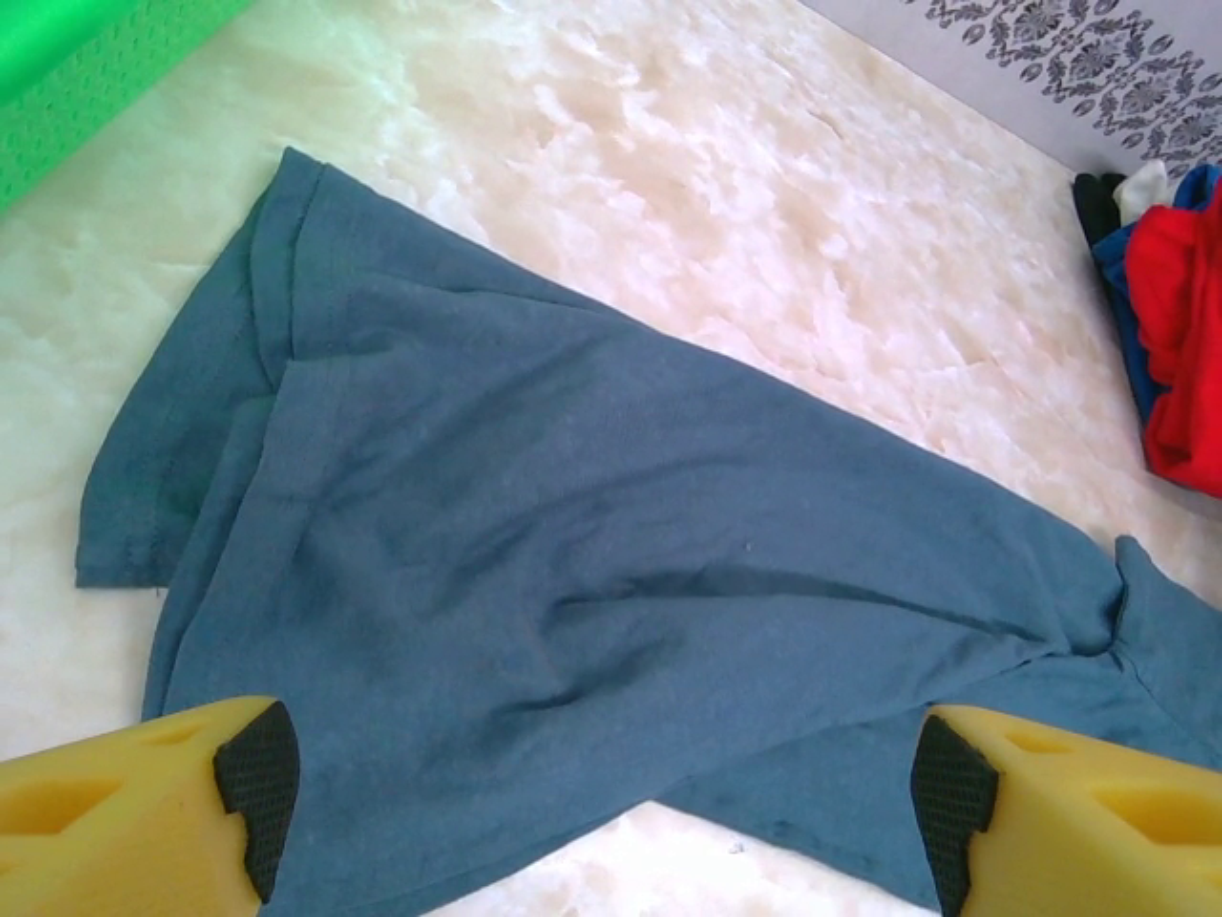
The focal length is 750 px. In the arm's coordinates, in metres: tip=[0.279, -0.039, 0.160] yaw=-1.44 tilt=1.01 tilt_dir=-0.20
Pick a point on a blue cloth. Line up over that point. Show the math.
Blue cloth: at (554, 568)
Going straight down, the gripper lands at: (360, 798)
Error right in the image ≈ 0.054 m
Error up in the image ≈ 0.076 m
Image right, in the arm's axes = (cos(yaw), sin(yaw)) = (cos(-1.44), sin(-1.44)) = (0.130, -0.991)
Image up, in the arm's axes = (-sin(yaw), cos(yaw)) = (0.991, 0.130)
Move = error right * image right + error up * image up = 0.054 * (0.130, -0.991) + 0.076 * (0.991, 0.130) = (0.082, -0.044) m
Goal = tip + move = (0.279, -0.039) + (0.082, -0.044) = (0.361, -0.083) m
Length of the move = sqrt(0.082^2 + (-0.044)^2) = 0.093 m
Lined up already (within 0.02 m)? 0.093 >= 0.02, so no
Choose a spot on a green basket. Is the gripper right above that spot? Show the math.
Green basket: at (62, 94)
Going straight down, the gripper lands at: (360, 798)
Error right in the image ≈ -0.116 m
Error up in the image ≈ 0.169 m
Image right, in the arm's axes = (cos(yaw), sin(yaw)) = (cos(-1.44), sin(-1.44)) = (0.130, -0.991)
Image up, in the arm's axes = (-sin(yaw), cos(yaw)) = (0.991, 0.130)
Move = error right * image right + error up * image up = -0.116 * (0.130, -0.991) + 0.169 * (0.991, 0.130) = (0.152, 0.137) m
Goal = tip + move = (0.279, -0.039) + (0.152, 0.137) = (0.431, 0.098) m
Length of the move = sqrt(0.152^2 + 0.137^2) = 0.205 m
Lined up (within 0.02 m)? 0.205 >= 0.02, so no
